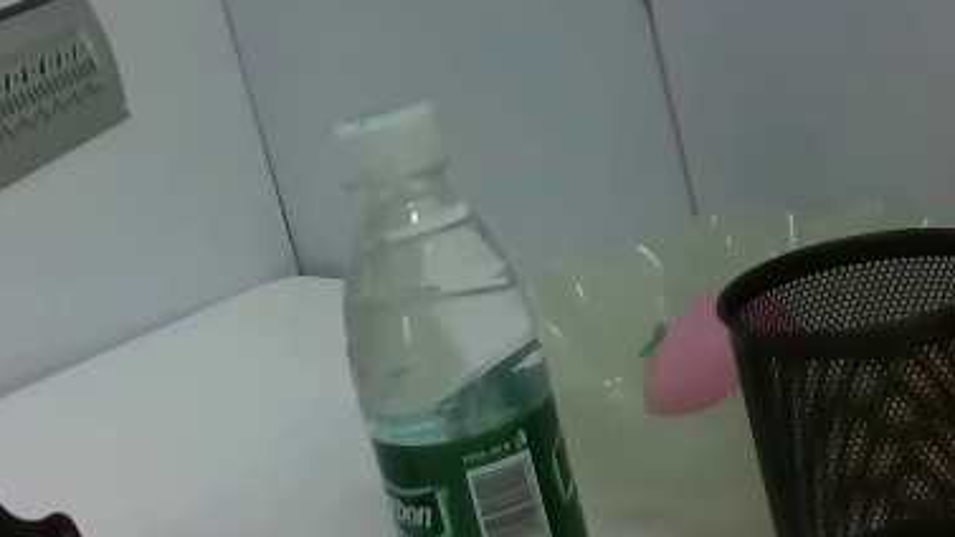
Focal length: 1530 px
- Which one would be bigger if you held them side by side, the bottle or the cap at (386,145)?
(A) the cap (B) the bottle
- B
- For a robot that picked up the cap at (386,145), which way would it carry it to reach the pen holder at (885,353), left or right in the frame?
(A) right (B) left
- A
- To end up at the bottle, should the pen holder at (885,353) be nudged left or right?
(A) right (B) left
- B
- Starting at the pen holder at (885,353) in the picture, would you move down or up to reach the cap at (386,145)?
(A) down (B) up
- B
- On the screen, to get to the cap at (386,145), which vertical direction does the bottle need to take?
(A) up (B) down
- A
